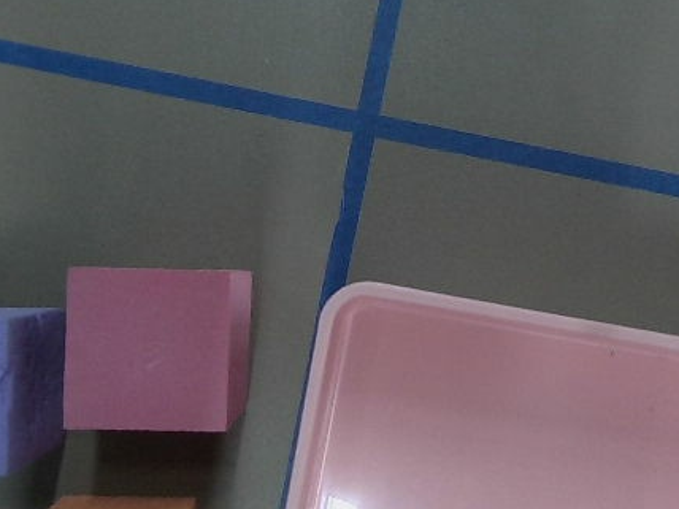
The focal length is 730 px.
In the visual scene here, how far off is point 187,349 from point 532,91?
192 mm

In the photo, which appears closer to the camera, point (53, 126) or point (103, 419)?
point (103, 419)

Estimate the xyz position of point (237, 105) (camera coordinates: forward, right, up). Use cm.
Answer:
(33.4, -4.6, 6.7)

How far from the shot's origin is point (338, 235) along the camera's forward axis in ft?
1.098

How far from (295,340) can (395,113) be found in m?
0.113

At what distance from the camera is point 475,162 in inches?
13.20

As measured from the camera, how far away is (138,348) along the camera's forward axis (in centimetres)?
27.3

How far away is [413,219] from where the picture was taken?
0.335 m

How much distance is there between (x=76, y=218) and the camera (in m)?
0.334

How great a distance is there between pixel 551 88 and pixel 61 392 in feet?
0.848

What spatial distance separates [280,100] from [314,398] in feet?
0.509

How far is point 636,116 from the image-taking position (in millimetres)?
336

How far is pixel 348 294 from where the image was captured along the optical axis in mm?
230

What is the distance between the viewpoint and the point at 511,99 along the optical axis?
13.22 inches

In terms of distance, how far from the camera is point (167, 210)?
334 mm

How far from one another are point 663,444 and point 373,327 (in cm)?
14.6

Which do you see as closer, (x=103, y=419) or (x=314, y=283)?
(x=103, y=419)

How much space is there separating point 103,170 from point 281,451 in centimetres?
15.0

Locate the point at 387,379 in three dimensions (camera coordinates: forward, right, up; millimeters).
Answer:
(332, 22, -57)

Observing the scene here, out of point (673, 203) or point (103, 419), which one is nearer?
point (103, 419)

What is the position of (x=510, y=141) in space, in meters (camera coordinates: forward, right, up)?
(0.335, 0.078, 0.052)
